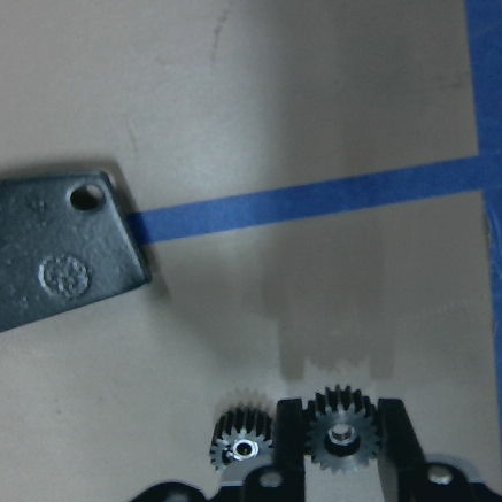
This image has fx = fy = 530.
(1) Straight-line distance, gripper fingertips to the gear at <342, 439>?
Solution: About 0.8 centimetres from the gear at <342, 439>.
